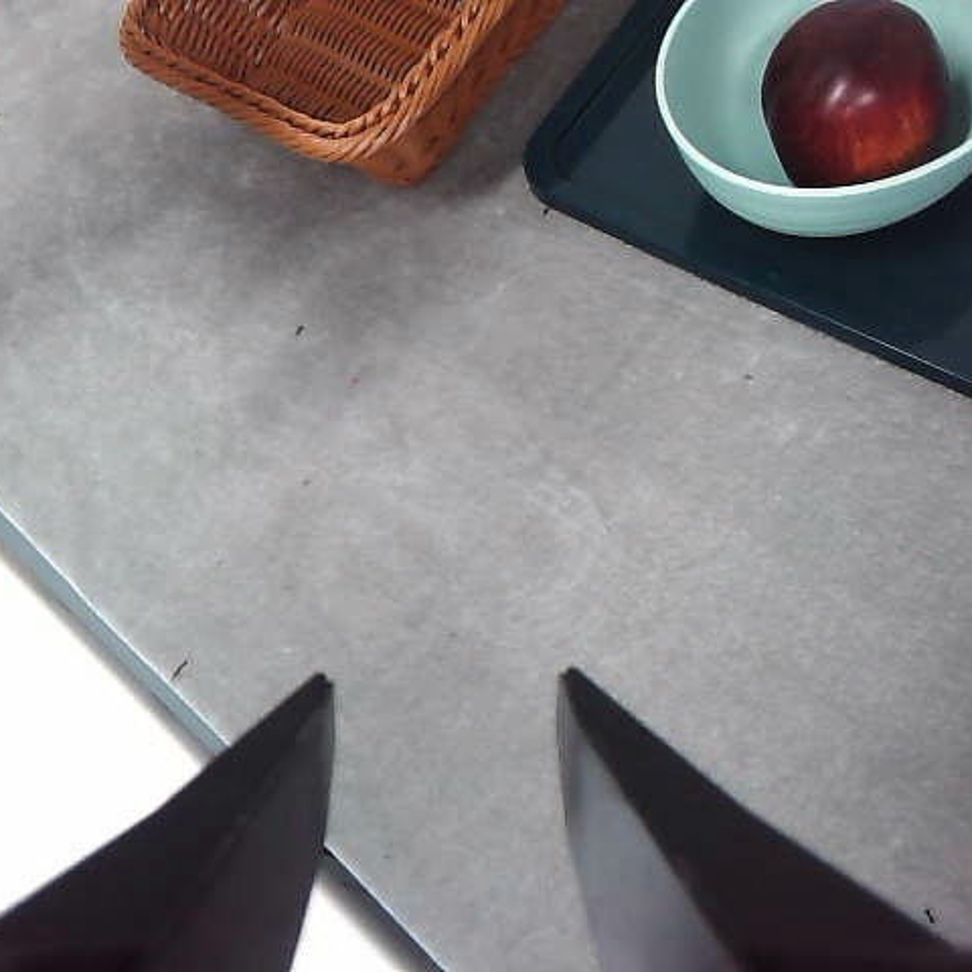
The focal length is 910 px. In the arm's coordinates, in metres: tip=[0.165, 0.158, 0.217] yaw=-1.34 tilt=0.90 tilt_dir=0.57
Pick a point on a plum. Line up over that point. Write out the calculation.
Plum: pixel (853, 88)
Where the gripper would land: (678, 840)
Error right in the picture ≈ 0.090 m
Error up in the picture ≈ 0.221 m
Picture right, in the arm's axes = (cos(yaw), sin(yaw)) = (cos(-1.34), sin(-1.34)) = (0.229, -0.973)
Picture up, in the arm's axes = (-sin(yaw), cos(yaw)) = (0.973, 0.229)
Move = error right × picture right + error up × picture up = 0.090 × (0.229, -0.973) + 0.221 × (0.973, 0.229) = (0.236, -0.037) m
New position = tip + move = (0.165, 0.158) + (0.236, -0.037) = (0.401, 0.121) m
Distance to move = √(0.236² + (-0.037)²) = 0.239 m
Already lined up (within 0.02 m)? 0.239 ≥ 0.02, so no
